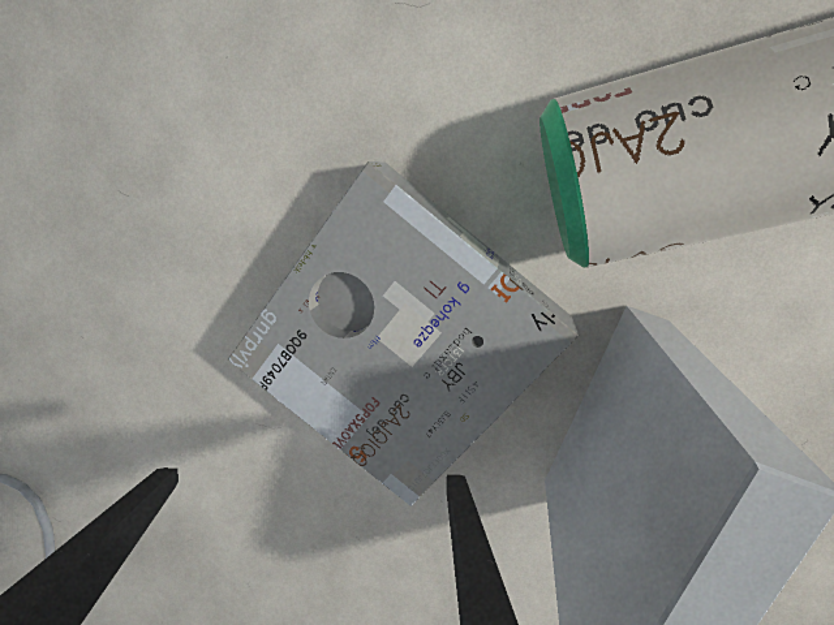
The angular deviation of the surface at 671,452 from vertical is 0 degrees.
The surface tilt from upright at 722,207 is 57 degrees.
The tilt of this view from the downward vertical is 18 degrees.
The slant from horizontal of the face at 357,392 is 0 degrees.
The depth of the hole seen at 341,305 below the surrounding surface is 1 cm.
